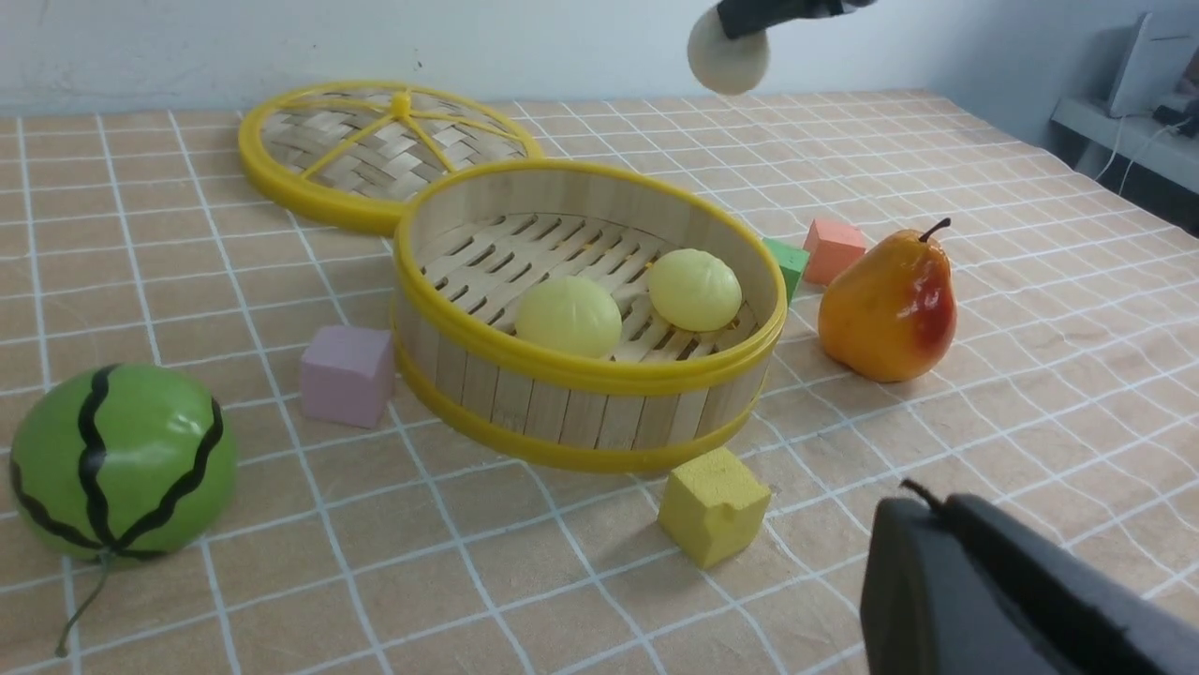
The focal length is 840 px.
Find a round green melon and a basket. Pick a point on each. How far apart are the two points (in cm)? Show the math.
Round green melon: pixel (123, 457), depth ≈ 29.3 cm
Basket: pixel (513, 223), depth ≈ 55.4 cm
Difference in the image plane ≈ 16.0 cm
Depth difference = 55.4 - 29.3 = 26.1 cm
Distance = sqrt(difference in the image plane^2 + depth difference^2) = sqrt(16.0^2 + 26.1^2) = 30.6 cm
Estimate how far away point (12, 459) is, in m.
0.29
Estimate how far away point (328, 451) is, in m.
0.40
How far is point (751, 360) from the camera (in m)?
0.43
